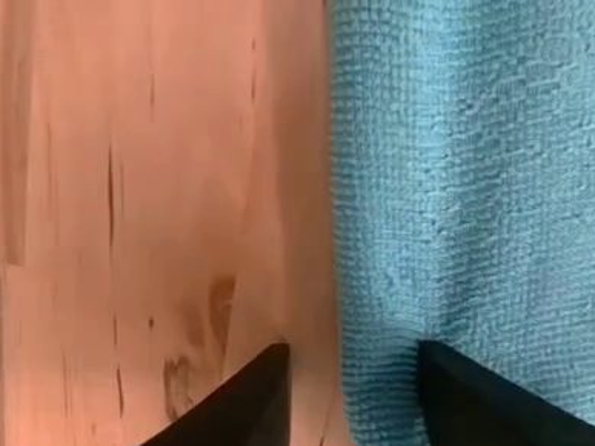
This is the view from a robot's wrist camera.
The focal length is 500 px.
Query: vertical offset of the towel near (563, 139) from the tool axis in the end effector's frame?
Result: 4.7 cm up
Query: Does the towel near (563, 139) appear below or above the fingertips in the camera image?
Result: above
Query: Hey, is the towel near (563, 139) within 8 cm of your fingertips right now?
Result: yes
